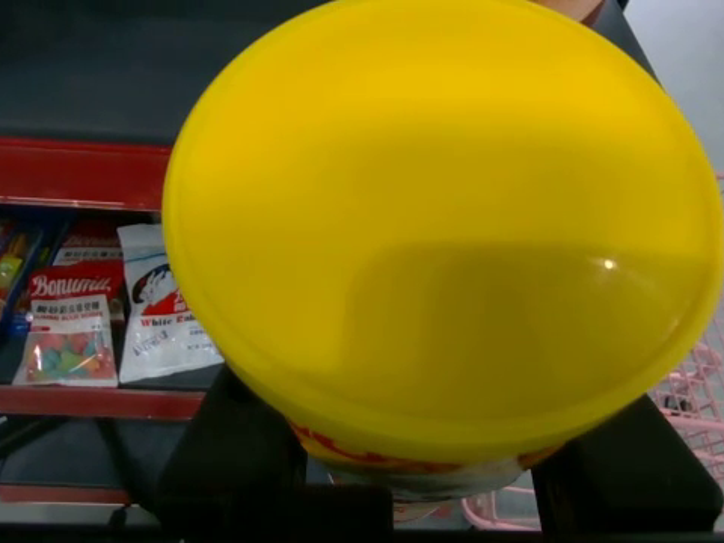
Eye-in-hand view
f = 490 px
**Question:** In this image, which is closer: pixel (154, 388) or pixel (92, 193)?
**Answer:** Pixel (92, 193).

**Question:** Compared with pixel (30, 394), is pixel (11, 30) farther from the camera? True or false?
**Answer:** False.

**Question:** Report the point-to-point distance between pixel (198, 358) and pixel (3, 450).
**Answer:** 60.9cm.

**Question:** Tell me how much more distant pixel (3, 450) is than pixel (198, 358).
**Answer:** 30.4cm.

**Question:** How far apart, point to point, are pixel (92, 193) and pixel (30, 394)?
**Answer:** 47.6cm.

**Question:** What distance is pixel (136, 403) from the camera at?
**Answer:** 64.6cm.

